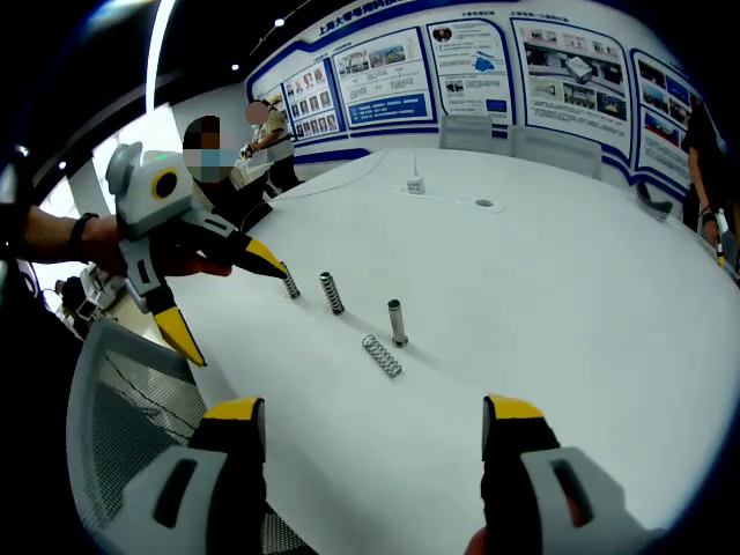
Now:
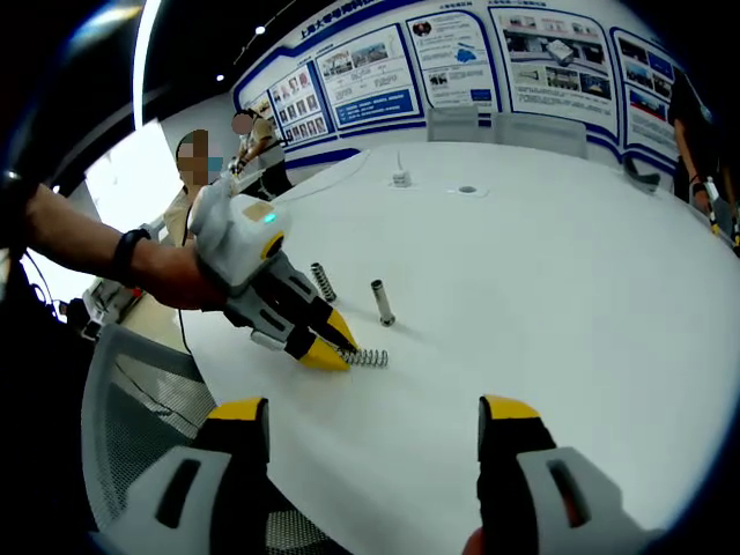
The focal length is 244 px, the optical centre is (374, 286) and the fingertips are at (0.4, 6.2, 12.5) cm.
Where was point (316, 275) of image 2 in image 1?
[325, 286]
